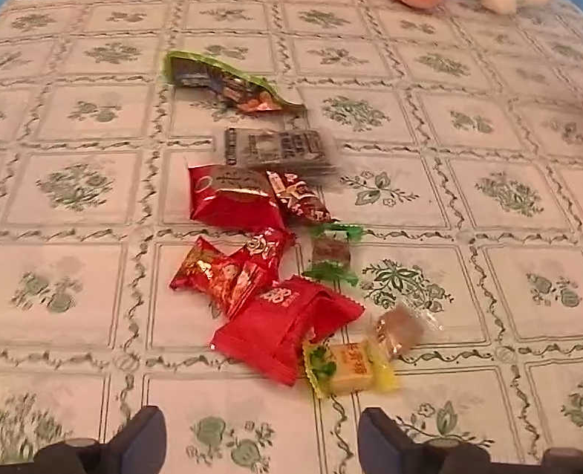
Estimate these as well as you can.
Could you estimate how far the big red packet located at x=285, y=325 is from the camera? Approx. 257 mm
Taking depth into account, what's the distance between the green-brown wrapper located at x=229, y=85 and the yellow candy located at x=347, y=368? Approx. 238 mm
How far would I have to move to get from the big red packet located at x=285, y=325 to the grey packet located at x=278, y=147 in a straight line? Approx. 138 mm
Of the grey packet located at x=278, y=147 and the yellow candy located at x=347, y=368, which is a longer way from the camera? The grey packet
How far is the green-brown wrapper located at x=229, y=85 from me, looking through this camera? Approx. 402 mm
Quick one: depth of point x=131, y=130? Approx. 388 mm
How far does the camera sit from point x=243, y=382? Approx. 259 mm
Along the viewing direction, how far away is point x=398, y=319? Approx. 280 mm
